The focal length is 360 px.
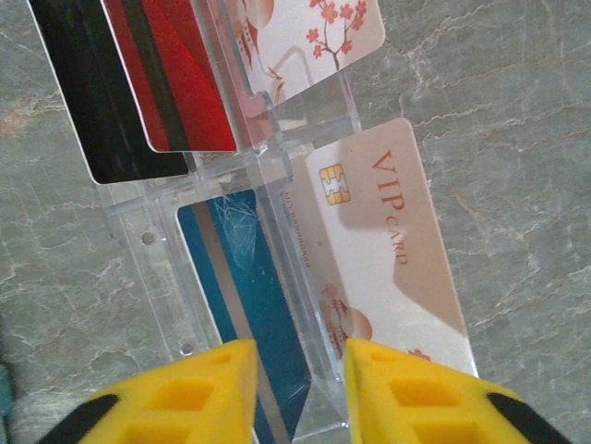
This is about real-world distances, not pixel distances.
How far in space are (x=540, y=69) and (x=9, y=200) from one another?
29.8 centimetres

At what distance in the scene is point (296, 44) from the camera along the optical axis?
0.10 m

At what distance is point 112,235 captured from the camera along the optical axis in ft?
0.60

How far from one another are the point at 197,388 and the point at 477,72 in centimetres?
21.6

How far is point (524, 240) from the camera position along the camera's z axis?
0.22m

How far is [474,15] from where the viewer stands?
20.3 centimetres

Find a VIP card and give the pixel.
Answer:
[397, 240]

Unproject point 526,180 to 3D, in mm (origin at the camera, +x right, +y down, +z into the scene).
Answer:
(136, -23, 213)

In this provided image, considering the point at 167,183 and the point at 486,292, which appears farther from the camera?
the point at 486,292

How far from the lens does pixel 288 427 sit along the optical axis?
5.08 inches

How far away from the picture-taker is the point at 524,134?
0.694 feet

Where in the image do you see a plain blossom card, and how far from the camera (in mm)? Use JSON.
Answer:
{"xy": [314, 32], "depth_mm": 89}

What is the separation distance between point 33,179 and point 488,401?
0.680 feet

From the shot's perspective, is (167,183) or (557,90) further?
(557,90)

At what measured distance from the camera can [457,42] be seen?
7.97 inches

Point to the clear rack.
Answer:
(152, 268)

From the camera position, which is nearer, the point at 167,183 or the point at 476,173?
the point at 167,183

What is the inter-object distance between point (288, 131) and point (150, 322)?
0.12 meters

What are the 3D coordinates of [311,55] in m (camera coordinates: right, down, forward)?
(0.003, -0.042, 0.092)

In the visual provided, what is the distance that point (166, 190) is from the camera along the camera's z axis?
186mm
